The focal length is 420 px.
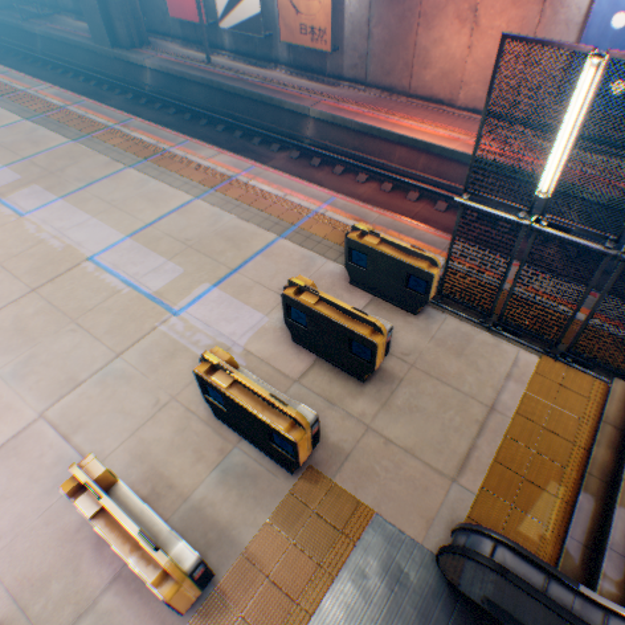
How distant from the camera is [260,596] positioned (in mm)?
5420

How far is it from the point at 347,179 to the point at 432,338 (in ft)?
28.0

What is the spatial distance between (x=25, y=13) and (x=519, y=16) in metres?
30.4

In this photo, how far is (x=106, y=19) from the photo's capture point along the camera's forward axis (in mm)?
20879

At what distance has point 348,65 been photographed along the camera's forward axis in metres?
17.1

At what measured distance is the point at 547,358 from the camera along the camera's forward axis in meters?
7.69

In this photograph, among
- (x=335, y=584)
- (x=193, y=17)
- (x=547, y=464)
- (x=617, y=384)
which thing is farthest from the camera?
(x=193, y=17)

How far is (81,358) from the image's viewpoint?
8.12 metres

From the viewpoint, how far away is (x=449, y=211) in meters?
13.3

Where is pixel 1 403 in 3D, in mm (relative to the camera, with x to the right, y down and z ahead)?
(-5235, 1524, 7519)

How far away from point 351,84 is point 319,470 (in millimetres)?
16306

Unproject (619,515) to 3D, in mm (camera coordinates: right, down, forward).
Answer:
(3966, 2616, 5342)

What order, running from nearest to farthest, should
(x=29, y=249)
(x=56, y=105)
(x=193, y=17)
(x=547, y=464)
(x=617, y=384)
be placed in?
1. (x=547, y=464)
2. (x=617, y=384)
3. (x=29, y=249)
4. (x=56, y=105)
5. (x=193, y=17)

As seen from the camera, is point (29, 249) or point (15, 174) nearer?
point (29, 249)

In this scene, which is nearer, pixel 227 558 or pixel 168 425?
pixel 227 558

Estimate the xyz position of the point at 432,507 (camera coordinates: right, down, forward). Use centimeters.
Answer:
(172, 277, 602)

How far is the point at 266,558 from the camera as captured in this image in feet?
18.7

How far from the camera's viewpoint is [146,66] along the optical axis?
68.2ft

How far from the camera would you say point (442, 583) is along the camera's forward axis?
5390 millimetres

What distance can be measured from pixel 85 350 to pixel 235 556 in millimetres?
4810

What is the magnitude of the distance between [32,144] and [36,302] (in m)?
8.17

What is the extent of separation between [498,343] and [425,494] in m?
3.35

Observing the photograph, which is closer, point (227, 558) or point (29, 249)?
point (227, 558)
